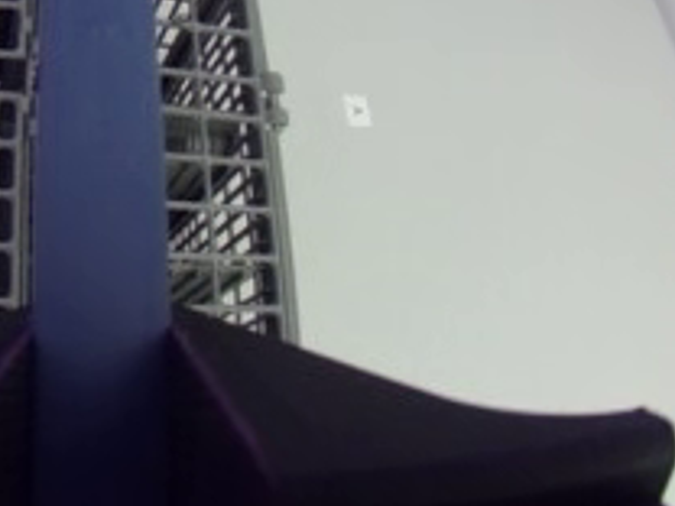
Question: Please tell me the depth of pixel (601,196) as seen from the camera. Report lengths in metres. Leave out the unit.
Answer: 0.480

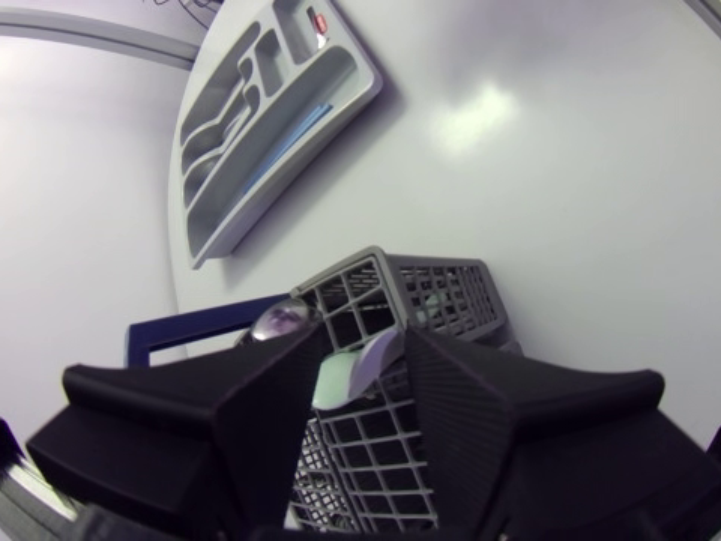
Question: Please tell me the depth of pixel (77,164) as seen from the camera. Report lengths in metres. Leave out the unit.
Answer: 0.583

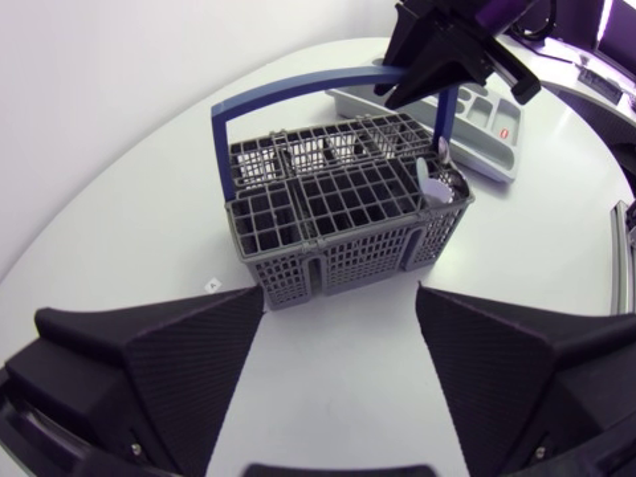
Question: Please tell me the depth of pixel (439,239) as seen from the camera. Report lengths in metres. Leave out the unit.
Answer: 0.294

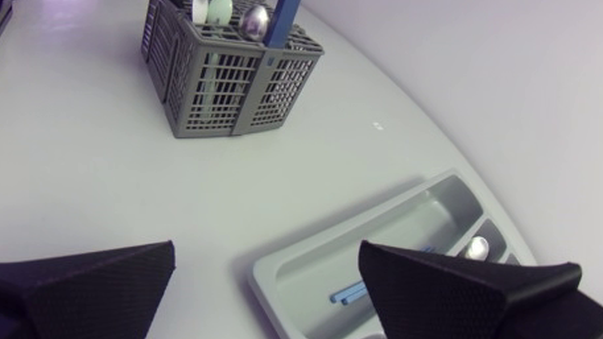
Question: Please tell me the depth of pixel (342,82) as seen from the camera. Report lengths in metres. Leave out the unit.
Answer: 0.595

